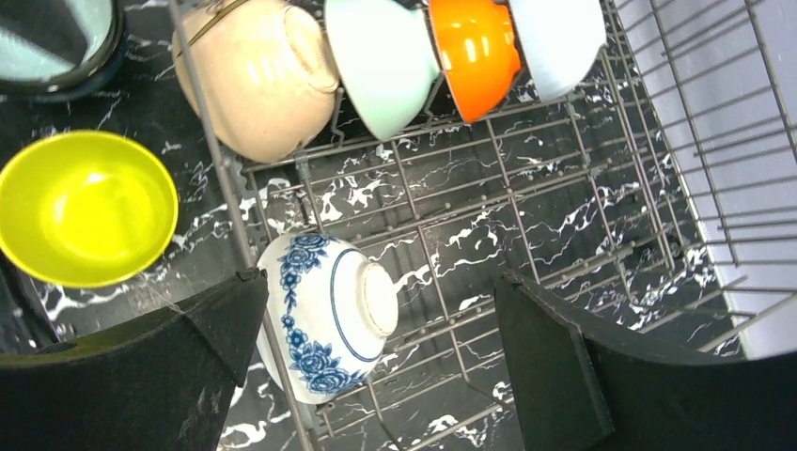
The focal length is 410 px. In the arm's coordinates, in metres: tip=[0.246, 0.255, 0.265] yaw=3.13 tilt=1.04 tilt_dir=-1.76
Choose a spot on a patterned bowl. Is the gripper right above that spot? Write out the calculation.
Patterned bowl: pixel (333, 303)
Going straight down, the gripper lands at: (334, 282)
Error right in the image ~ -0.002 m
Error up in the image ~ -0.013 m
Image right, in the arm's axes = (cos(yaw), sin(yaw)) = (cos(3.13), sin(3.13)) = (-1.000, 0.012)
Image up, in the arm's axes = (-sin(yaw), cos(yaw)) = (-0.012, -1.000)
Move = error right * image right + error up * image up = -0.002 * (-1.000, 0.012) + (-0.013) * (-0.012, -1.000) = (0.002, 0.013) m
Goal = tip + move = (0.246, 0.255) + (0.002, 0.013) = (0.248, 0.268) m
Length of the move = sqrt(0.002**2 + 0.013**2) = 0.013 m
Lined up (within 0.02 m)? 0.013 < 0.02, so yes
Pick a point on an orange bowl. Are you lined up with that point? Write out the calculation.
Orange bowl: pixel (472, 23)
Going straight down, the gripper lands at: (334, 282)
Error right in the image ~ 0.107 m
Error up in the image ~ 0.202 m
Image right, in the arm's axes = (cos(yaw), sin(yaw)) = (cos(3.13), sin(3.13)) = (-1.000, 0.012)
Image up, in the arm's axes = (-sin(yaw), cos(yaw)) = (-0.012, -1.000)
Move = error right * image right + error up * image up = 0.107 * (-1.000, 0.012) + 0.202 * (-0.012, -1.000) = (-0.109, -0.201) m
Goal = tip + move = (0.246, 0.255) + (-0.109, -0.201) = (0.137, 0.054) m
Length of the move = sqrt((-0.109)**2 + (-0.201)**2) = 0.229 m
Lined up (within 0.02 m)? 0.229 >= 0.02, so no
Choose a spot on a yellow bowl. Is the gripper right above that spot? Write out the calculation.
Yellow bowl: pixel (89, 209)
Going straight down, the gripper lands at: (334, 282)
Error right in the image ~ -0.179 m
Error up in the image ~ 0.060 m
Image right, in the arm's axes = (cos(yaw), sin(yaw)) = (cos(3.13), sin(3.13)) = (-1.000, 0.012)
Image up, in the arm's axes = (-sin(yaw), cos(yaw)) = (-0.012, -1.000)
Move = error right * image right + error up * image up = -0.179 * (-1.000, 0.012) + 0.060 * (-0.012, -1.000) = (0.178, -0.062) m
Goal = tip + move = (0.246, 0.255) + (0.178, -0.062) = (0.424, 0.193) m
Length of the move = sqrt(0.178**2 + (-0.062)**2) = 0.188 m
Lined up (within 0.02 m)? 0.188 >= 0.02, so no
